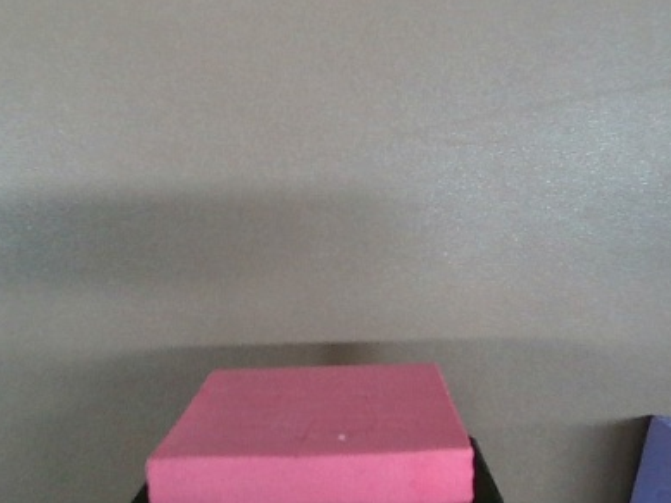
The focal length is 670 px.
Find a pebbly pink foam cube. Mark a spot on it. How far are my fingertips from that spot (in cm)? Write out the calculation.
Where the fingertips would meet: pixel (325, 462), depth ≈ 16.4 cm
Pebbly pink foam cube: pixel (309, 488), depth ≈ 12.0 cm
Ahead = object depth - fingertip depth = 12.0 - 16.4 = -4.4 cm
Right of the fingertips ≈ 0.0 cm
Down from the fingertips ≈ -1.1 cm
Total distance = √(ahead² + right² + down²) = √((-4.4)² + 0.0² + (-1.1)²) = 4.5 cm
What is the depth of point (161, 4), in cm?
21.6
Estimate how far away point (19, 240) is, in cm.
21.7
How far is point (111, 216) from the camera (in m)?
0.218
